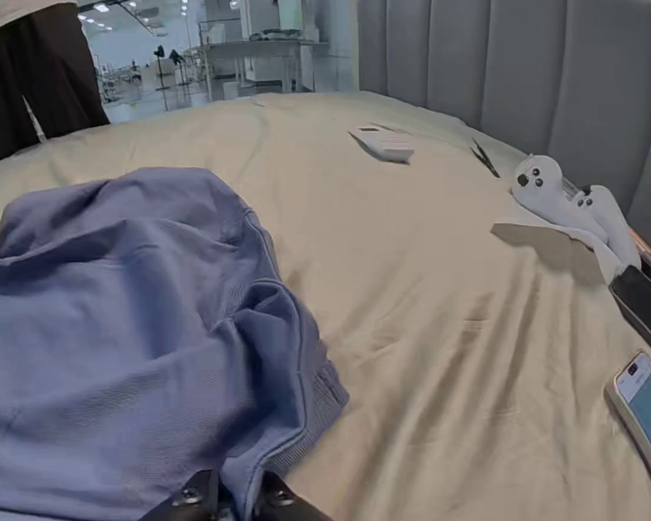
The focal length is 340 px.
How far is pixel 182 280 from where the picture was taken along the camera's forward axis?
0.164 m

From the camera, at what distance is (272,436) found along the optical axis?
0.108 m

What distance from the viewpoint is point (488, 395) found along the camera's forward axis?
145mm

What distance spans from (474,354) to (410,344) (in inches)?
1.43

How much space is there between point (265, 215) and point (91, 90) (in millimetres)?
756

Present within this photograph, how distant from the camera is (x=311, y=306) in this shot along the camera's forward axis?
18.4cm

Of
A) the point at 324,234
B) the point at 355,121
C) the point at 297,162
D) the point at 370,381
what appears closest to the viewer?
the point at 370,381

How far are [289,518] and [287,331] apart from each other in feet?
0.250

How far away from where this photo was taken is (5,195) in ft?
1.155

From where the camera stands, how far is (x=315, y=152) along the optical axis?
410mm

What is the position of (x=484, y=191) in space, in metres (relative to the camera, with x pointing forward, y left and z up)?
(0.362, -0.181, 0.082)

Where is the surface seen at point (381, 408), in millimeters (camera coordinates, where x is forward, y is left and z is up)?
(135, -26, -61)

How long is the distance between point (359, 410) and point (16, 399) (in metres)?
0.161

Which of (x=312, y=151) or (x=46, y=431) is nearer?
(x=46, y=431)

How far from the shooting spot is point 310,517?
67mm

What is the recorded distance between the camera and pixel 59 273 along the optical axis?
0.548ft

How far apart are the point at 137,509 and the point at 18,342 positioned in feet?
0.395

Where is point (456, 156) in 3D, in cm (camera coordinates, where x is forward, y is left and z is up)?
(45.4, -18.7, 14.8)

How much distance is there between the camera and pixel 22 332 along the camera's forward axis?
13.0 cm

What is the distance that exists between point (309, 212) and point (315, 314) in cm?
11.7

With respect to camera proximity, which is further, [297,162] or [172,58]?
[172,58]

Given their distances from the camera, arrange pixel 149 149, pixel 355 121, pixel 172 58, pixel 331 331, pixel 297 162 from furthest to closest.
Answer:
pixel 172 58, pixel 355 121, pixel 149 149, pixel 297 162, pixel 331 331
